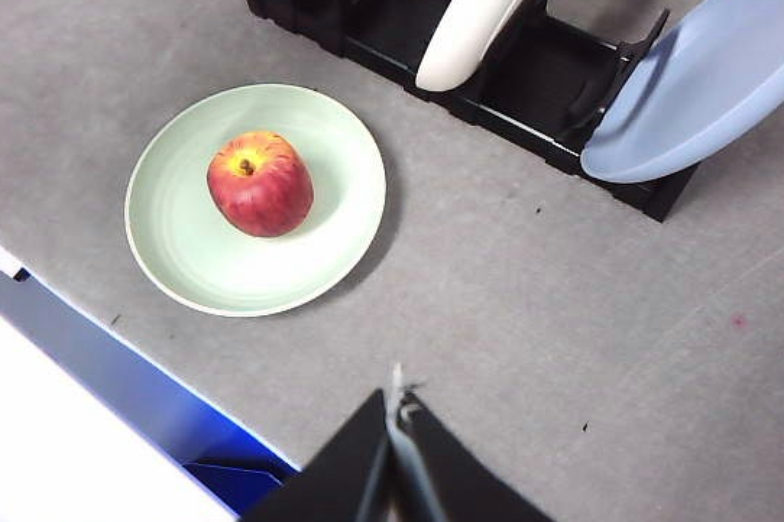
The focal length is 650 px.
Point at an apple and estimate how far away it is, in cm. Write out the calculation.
Position in the image: (259, 182)
Opposite edges: (229, 140), (292, 228)
Apparent span = √((292 - 229)² + (228 - 140)²) = 108 px
True span ≈ 7.7 cm
Depth = focal length · true span / apparent span = 650 · 7.7 / 108 = 46.3 cm
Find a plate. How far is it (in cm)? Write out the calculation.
Position in the image: (333, 210)
Opposite edges: (125, 200), (385, 200)
Apparent span = 385 - 125 = 260 px
True span ≈ 19.9 cm
Depth = focal length · true span / apparent span = 650 · 19.9 / 260 = 49.7 cm
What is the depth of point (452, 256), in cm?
49.2
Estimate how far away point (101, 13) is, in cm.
60.2
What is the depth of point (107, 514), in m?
0.44
